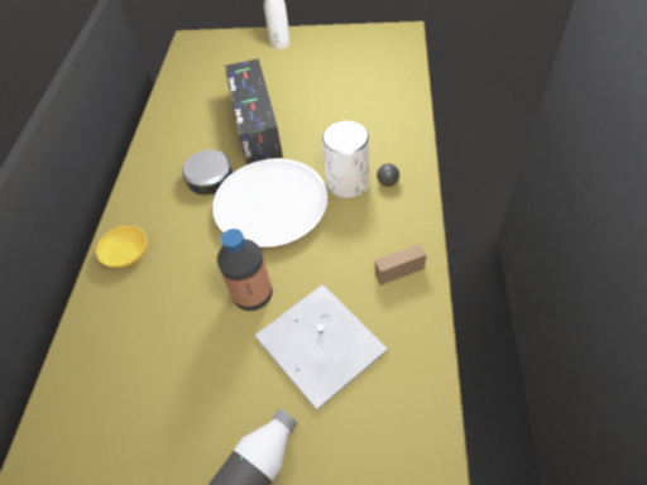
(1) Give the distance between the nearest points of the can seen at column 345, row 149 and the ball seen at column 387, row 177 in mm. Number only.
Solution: 12
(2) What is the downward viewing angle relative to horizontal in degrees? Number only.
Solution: 53
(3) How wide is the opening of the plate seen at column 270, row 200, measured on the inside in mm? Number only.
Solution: 184
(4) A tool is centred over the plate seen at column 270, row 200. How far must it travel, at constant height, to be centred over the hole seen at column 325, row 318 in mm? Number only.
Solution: 237
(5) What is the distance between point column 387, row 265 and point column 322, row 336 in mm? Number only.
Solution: 138
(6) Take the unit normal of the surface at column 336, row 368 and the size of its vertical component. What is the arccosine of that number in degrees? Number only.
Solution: 0
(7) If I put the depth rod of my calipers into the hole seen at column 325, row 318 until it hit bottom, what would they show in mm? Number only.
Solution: 3
